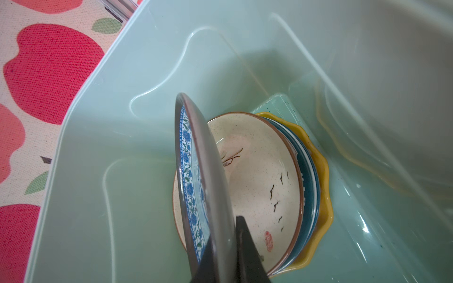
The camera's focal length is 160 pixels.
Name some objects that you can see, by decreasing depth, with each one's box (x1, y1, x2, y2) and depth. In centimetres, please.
- white plate: [173, 112, 303, 273]; 19.3 cm
- blue plate: [179, 106, 210, 263]; 16.8 cm
- yellow scalloped plate: [256, 112, 333, 274]; 16.5 cm
- blue plate: [265, 118, 320, 274]; 16.0 cm

